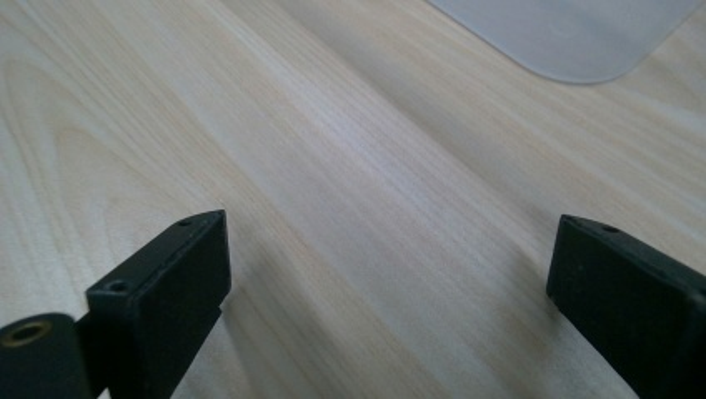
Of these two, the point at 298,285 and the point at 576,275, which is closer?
the point at 576,275

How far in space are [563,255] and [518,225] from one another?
28 millimetres

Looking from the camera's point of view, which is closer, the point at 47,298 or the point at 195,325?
the point at 195,325

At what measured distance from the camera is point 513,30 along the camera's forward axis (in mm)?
141

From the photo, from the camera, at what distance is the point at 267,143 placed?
12.0 centimetres

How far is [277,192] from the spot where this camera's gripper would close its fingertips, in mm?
33

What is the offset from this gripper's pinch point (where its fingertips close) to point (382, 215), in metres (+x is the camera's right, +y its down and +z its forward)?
(0.000, -0.002, -0.003)

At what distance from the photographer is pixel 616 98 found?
0.417ft

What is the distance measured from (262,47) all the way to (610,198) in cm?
13.1

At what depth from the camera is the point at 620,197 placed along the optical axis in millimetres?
111

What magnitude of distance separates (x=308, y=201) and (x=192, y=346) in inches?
2.09

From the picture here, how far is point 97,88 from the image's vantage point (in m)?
0.130

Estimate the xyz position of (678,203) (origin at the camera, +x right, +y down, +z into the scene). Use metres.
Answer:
(0.100, 0.001, 0.110)

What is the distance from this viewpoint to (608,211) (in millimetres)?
109

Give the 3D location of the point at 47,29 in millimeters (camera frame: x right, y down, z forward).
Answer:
(-120, -67, 142)

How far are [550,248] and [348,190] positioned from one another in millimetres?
62

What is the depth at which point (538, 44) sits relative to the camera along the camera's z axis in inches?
5.43

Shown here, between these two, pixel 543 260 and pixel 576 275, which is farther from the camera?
pixel 543 260

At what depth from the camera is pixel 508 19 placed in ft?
0.471

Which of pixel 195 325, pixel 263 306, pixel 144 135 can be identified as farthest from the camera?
pixel 144 135

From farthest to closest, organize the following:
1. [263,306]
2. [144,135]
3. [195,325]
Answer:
[144,135]
[263,306]
[195,325]

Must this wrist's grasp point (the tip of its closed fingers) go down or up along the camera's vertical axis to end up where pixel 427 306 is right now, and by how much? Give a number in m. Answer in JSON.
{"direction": "down", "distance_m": 0.023}

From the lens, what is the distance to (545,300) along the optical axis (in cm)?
9.9

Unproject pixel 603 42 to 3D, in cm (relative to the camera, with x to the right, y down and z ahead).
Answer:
(9.7, -6.1, 13.8)

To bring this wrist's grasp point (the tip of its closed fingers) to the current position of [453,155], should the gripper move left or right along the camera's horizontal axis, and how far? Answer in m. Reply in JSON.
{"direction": "right", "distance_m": 0.024}
